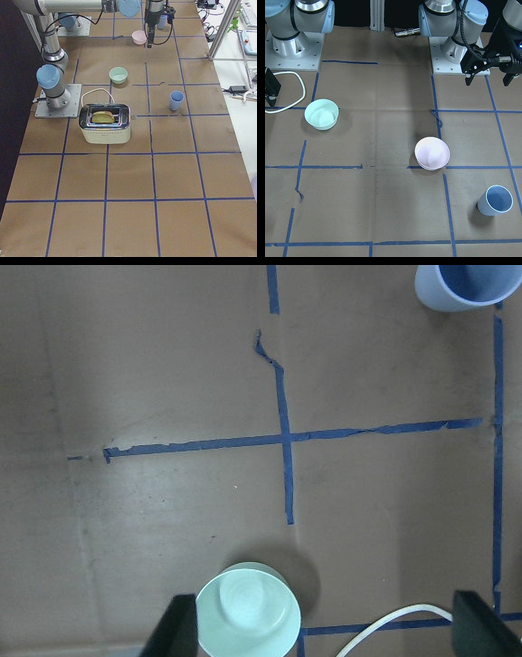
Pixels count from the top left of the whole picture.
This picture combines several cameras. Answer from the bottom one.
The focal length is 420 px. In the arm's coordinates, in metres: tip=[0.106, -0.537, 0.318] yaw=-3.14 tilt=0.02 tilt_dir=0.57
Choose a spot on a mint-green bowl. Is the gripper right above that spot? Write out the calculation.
Mint-green bowl: at (249, 612)
Where the gripper would land: (308, 472)
Error right in the image: about -0.072 m
Error up in the image: about -0.168 m
Image right, in the arm's axes = (cos(yaw), sin(yaw)) = (cos(-3.14), sin(-3.14)) = (-1.000, -0.002)
Image up, in the arm's axes = (-sin(yaw), cos(yaw)) = (0.002, -1.000)
Move = error right * image right + error up * image up = -0.072 * (-1.000, -0.002) + (-0.168) * (0.002, -1.000) = (0.072, 0.168) m
New position = tip + move = (0.106, -0.537) + (0.072, 0.168) = (0.178, -0.369) m
Distance to move = sqrt(0.072^2 + 0.168^2) = 0.183 m
Lined up (within 0.02 m)? 0.183 >= 0.02, so no
